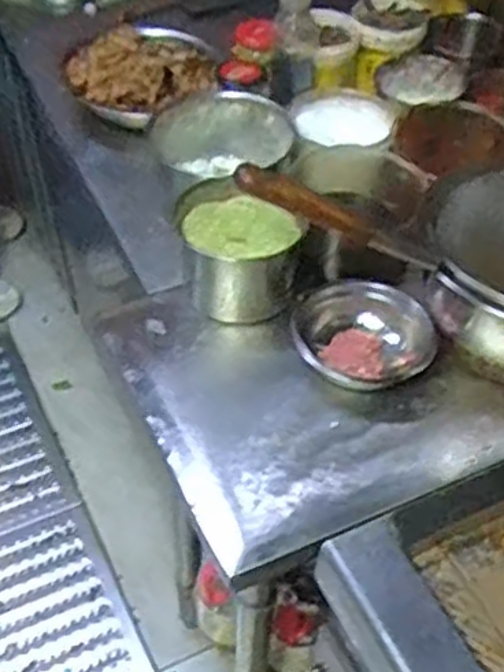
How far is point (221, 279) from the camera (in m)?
0.945
